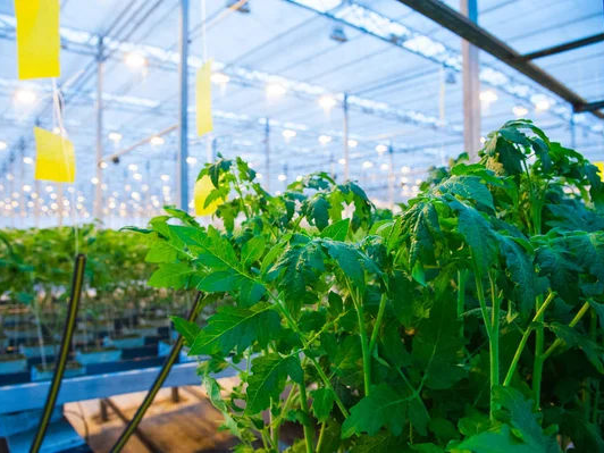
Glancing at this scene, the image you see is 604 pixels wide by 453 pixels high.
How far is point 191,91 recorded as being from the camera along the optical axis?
648 centimetres

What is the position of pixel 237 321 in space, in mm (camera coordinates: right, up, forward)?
(-68, -101, 507)

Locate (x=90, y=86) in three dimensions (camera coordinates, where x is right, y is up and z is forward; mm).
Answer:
(-3488, 2300, 7845)

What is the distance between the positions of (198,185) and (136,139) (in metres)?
12.4

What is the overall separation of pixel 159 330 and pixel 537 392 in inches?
97.1

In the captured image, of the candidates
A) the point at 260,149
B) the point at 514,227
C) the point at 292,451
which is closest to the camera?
the point at 514,227

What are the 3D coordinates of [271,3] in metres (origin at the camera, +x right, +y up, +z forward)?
(-0.29, 2.15, 4.64)

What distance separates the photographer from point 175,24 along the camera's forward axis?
481cm

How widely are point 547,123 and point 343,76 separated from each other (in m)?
3.88

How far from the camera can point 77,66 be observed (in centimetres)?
671

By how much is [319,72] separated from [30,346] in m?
5.96

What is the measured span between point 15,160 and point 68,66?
9330 mm

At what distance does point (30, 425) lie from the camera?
65.2 inches

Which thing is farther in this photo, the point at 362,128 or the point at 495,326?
the point at 362,128

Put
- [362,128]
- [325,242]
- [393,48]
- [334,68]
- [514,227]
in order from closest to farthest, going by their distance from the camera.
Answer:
1. [325,242]
2. [514,227]
3. [393,48]
4. [334,68]
5. [362,128]

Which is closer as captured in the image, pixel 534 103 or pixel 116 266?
pixel 116 266

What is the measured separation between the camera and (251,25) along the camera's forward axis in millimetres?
5228

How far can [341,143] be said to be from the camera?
504 inches

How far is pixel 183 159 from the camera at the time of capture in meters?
2.63

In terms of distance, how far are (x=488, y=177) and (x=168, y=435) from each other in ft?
4.99

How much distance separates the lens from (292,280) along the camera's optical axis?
1.47ft

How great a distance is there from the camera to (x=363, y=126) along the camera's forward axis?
1127 cm

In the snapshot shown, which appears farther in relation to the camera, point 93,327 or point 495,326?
point 93,327
